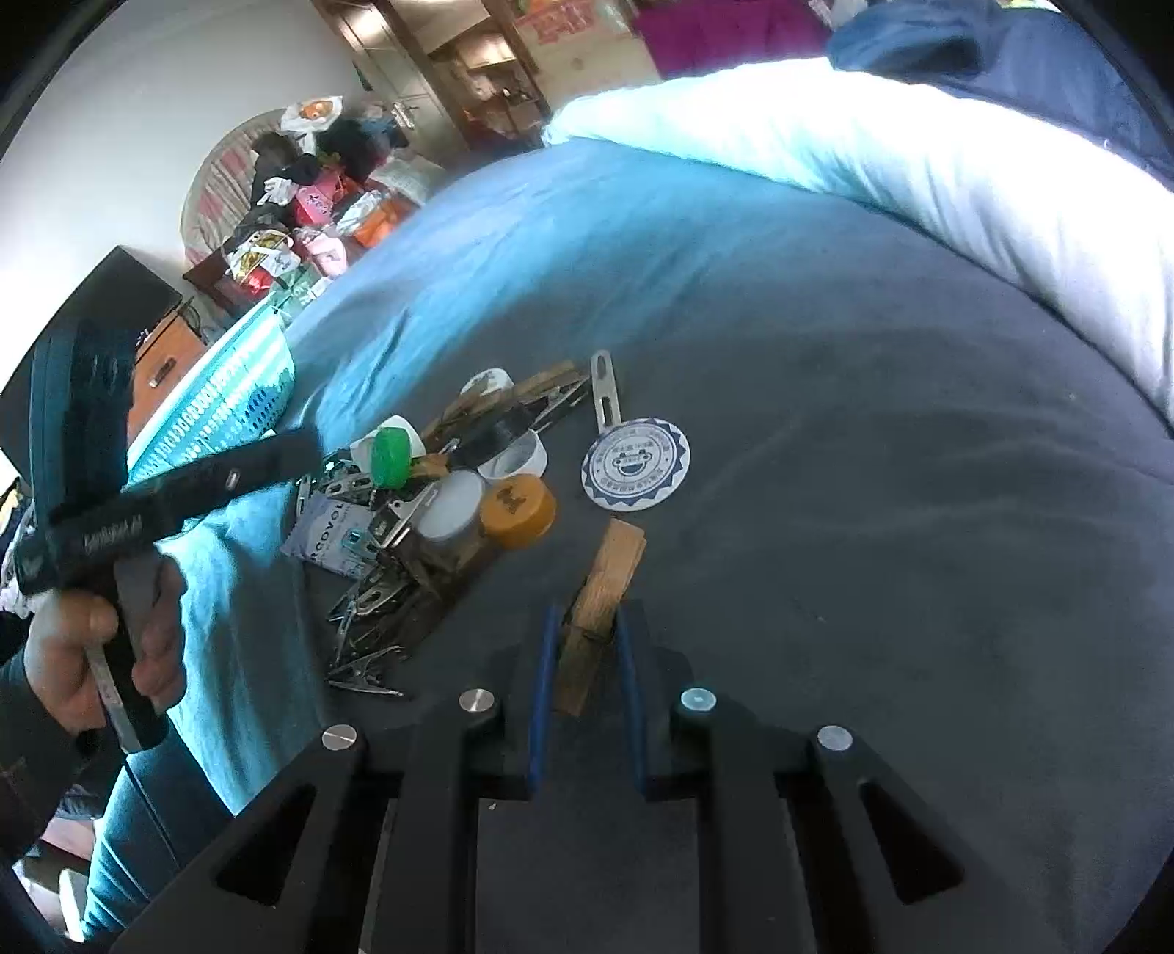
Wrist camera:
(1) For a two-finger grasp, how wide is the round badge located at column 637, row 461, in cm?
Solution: 4.6
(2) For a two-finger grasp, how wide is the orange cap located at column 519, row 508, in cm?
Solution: 3.0
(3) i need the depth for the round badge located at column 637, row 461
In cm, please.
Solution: 18.0
